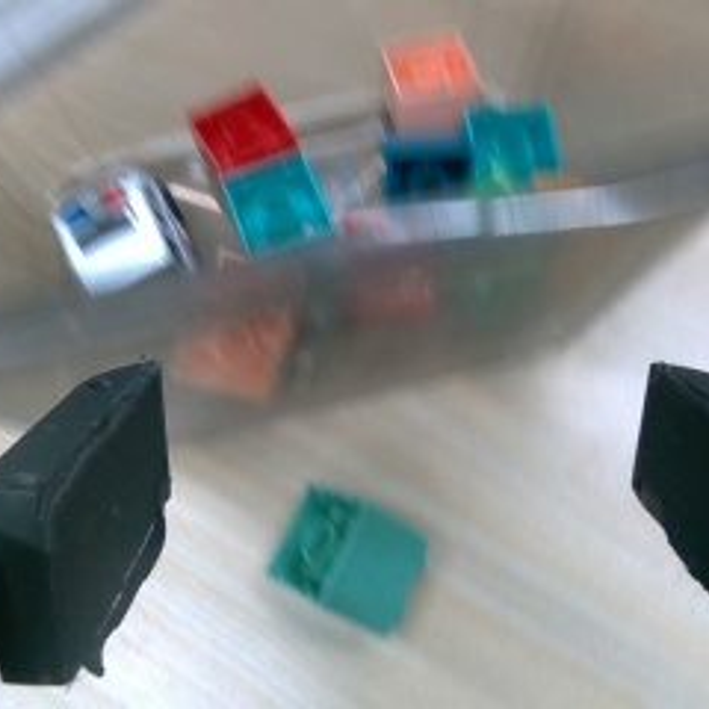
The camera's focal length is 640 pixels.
width of the teal block @ 353,553: 0.041 meters
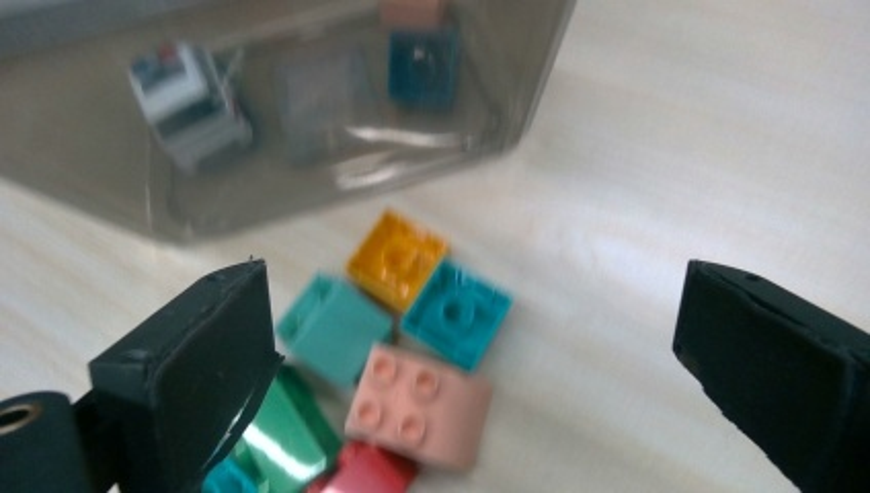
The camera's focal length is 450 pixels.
width of the pink block @ 421,403: 0.033 meters
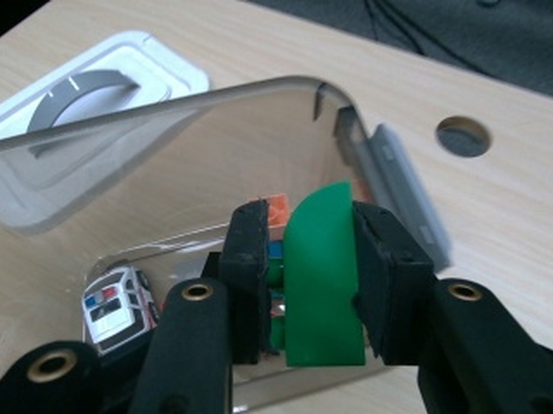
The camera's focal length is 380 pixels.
width of the green rounded plastic brick @ 325,340: 0.017 meters
